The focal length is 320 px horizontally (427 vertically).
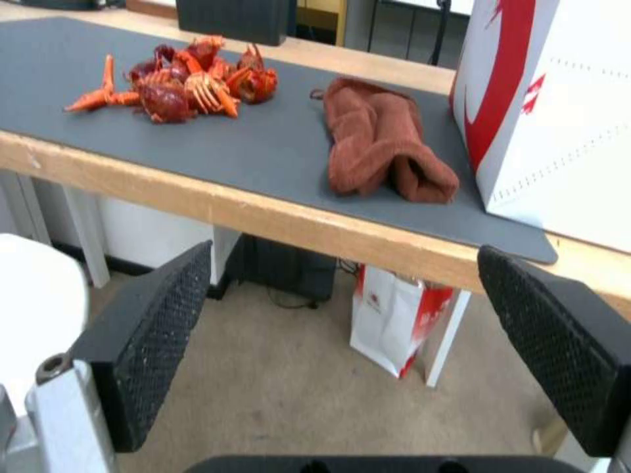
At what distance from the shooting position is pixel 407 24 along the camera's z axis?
2.33 metres

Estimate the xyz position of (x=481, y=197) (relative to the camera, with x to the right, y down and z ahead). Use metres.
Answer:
(0.152, -0.028, 0.294)

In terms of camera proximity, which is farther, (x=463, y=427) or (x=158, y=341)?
(x=463, y=427)

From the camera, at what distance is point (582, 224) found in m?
0.26

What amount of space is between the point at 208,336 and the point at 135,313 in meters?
1.09

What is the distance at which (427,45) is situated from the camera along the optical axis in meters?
2.41

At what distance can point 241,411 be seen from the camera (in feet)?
3.06

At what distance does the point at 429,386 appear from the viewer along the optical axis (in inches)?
40.23

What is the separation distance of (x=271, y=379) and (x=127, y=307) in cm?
98.0

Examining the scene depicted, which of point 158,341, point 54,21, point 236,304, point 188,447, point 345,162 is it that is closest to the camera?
point 158,341

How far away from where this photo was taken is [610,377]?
0.225ft

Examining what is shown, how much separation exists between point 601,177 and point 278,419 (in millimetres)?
867

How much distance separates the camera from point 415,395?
1.00 metres

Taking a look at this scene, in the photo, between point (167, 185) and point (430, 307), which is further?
point (430, 307)

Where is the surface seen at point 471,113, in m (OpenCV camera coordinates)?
(0.161, -0.097, 0.330)

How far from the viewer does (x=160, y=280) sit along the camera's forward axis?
0.303 feet

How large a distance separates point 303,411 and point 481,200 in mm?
794
